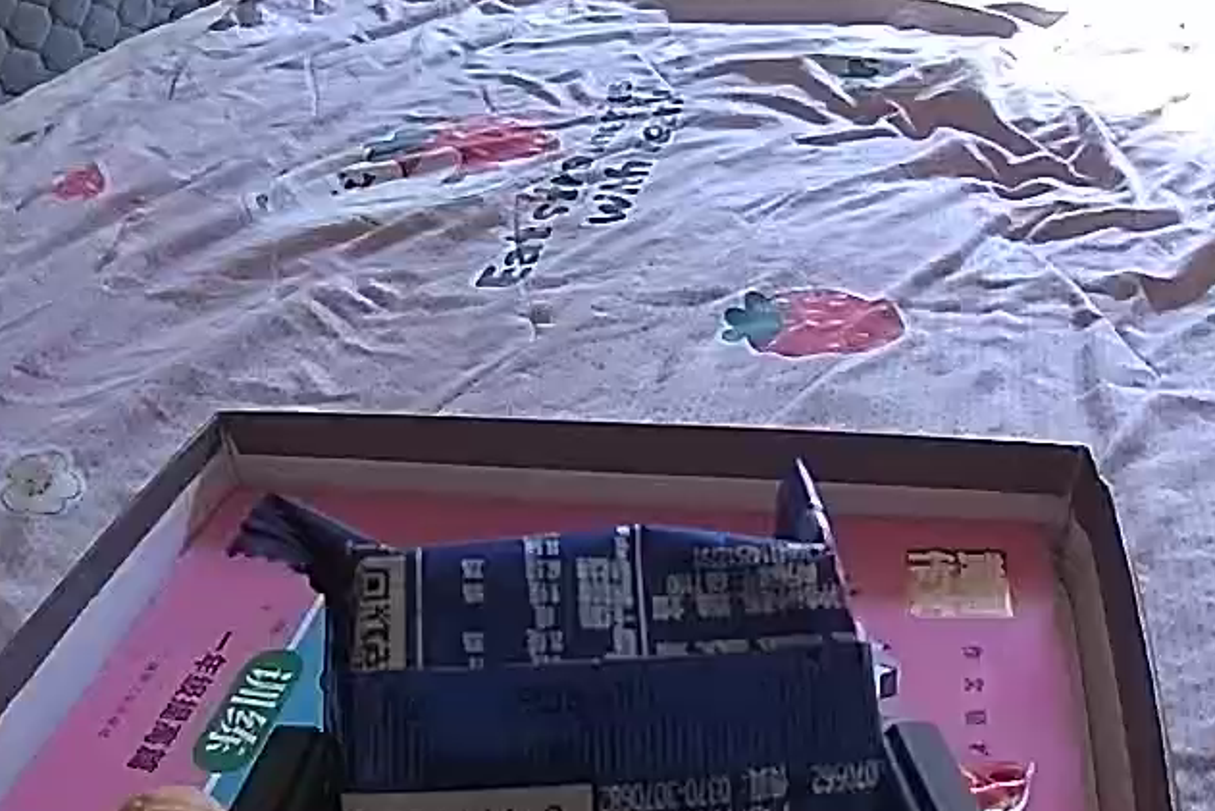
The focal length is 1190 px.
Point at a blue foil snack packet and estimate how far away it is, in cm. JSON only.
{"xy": [617, 763], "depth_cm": 10.2}
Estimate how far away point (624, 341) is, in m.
0.48
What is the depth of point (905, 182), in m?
0.60
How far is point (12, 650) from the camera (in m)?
0.31
